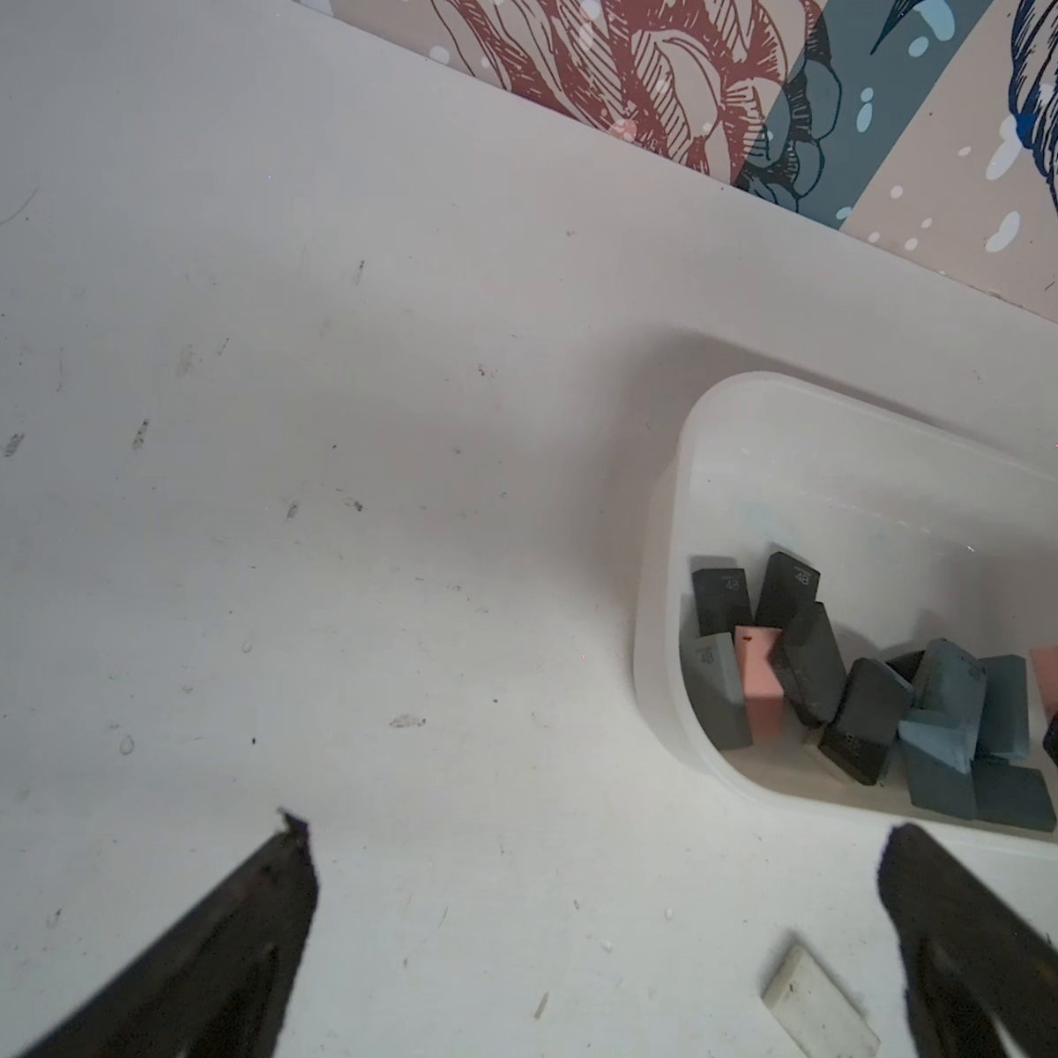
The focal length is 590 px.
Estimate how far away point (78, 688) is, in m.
0.205
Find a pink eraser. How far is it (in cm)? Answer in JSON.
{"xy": [755, 641], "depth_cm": 25.8}
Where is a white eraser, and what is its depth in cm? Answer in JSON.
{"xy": [808, 1004], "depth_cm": 23.4}
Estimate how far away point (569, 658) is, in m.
0.258
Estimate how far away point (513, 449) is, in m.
0.282
